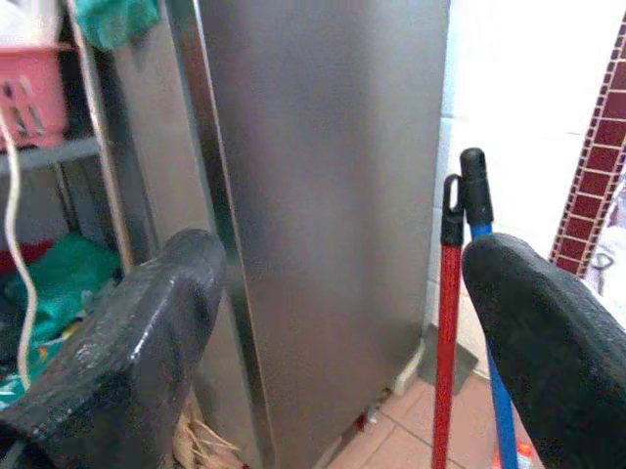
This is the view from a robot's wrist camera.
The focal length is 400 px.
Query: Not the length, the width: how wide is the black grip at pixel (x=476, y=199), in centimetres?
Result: That'd be about 2.4 centimetres.
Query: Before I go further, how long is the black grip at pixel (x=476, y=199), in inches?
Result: I'd guess 2.9 inches.
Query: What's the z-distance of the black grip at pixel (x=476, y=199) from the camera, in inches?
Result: I'd estimate 14.9 inches.
